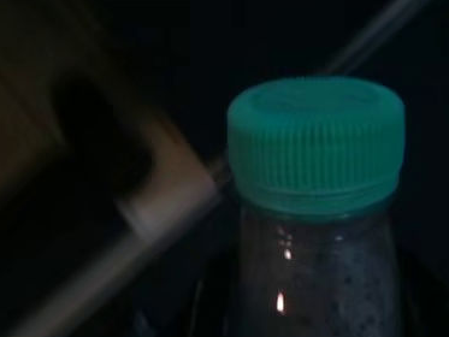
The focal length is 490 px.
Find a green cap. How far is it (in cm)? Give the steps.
Position in the image: (317, 145)
Edge pixels: (228, 148), (403, 148)
Apparent span = 403 - 228 = 175 px
True span ~ 2.7 cm
Depth = focal length * true span / apparent span = 490 * 2.7 / 175 = 7.6 cm
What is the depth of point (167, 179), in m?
0.692
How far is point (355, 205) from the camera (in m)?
0.073
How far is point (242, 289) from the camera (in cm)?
8.4
